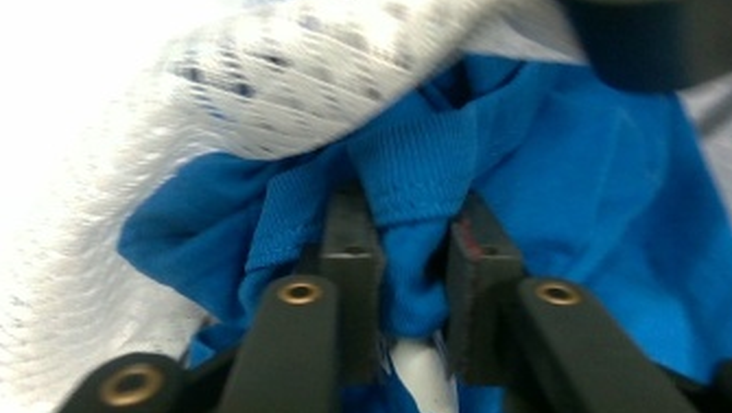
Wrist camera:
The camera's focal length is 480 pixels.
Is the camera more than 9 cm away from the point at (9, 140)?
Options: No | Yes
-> Yes
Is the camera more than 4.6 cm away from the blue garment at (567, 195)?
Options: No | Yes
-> Yes
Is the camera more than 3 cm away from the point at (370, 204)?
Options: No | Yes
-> Yes
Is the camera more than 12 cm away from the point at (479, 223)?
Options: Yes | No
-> No
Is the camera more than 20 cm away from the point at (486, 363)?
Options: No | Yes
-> No
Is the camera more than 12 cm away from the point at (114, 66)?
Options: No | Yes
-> Yes
